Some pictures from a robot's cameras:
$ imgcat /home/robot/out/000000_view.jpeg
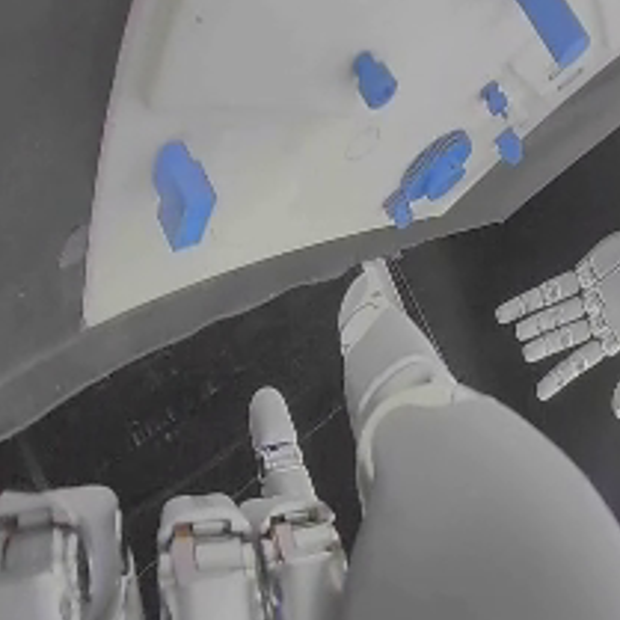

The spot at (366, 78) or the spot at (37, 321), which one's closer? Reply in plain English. It looks like the spot at (366, 78) is nearer.
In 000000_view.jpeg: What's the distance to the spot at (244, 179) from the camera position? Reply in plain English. Around 8in.
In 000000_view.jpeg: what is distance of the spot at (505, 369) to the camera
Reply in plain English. The depth is 41in.
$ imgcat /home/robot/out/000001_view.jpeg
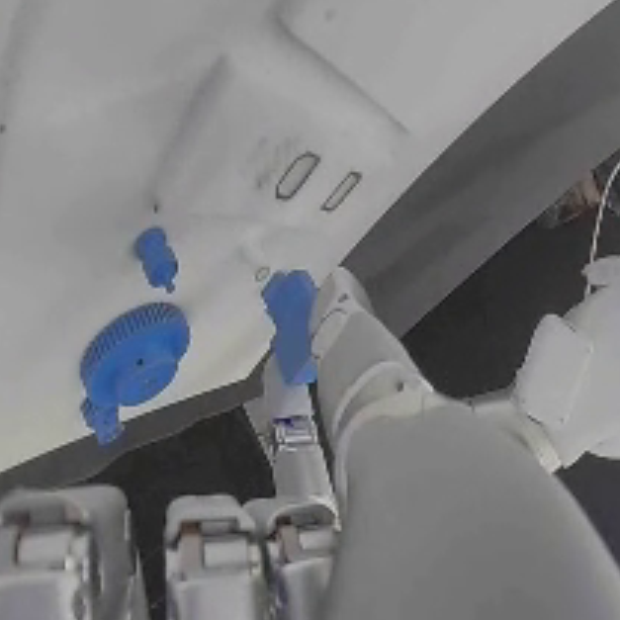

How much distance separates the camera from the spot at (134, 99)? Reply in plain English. The depth is 5in.
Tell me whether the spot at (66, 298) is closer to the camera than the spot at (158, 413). Yes.
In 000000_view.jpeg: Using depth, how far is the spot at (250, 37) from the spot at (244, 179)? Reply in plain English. Roughly 3in in a straight line.
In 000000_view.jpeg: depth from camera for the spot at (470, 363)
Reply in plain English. That's 42in.
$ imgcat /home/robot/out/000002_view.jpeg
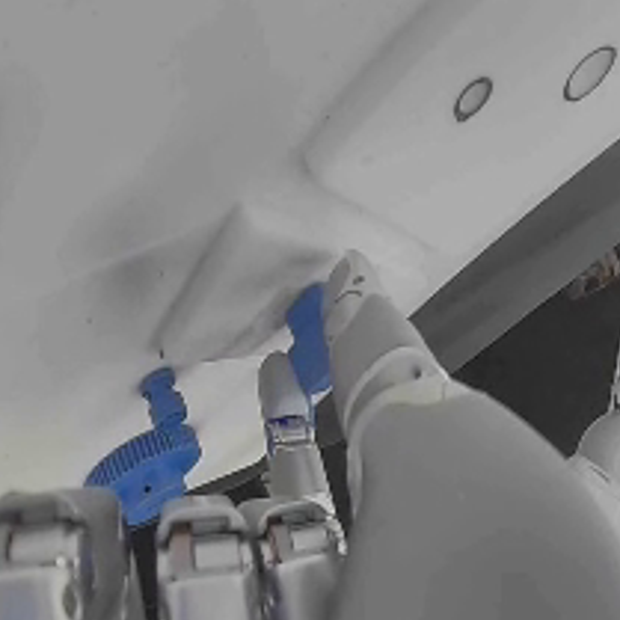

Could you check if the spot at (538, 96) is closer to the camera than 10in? Yes.
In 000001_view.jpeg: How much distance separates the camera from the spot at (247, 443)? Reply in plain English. It's 34in away.
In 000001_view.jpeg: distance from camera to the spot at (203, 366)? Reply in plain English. I'd estimate 12in.
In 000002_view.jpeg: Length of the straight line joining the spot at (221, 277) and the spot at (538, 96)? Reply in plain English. My estimate is 4in.
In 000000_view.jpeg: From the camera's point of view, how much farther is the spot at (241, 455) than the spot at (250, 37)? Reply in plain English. 26in more distance.
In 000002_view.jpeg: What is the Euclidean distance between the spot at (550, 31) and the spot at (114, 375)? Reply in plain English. Around 6in.
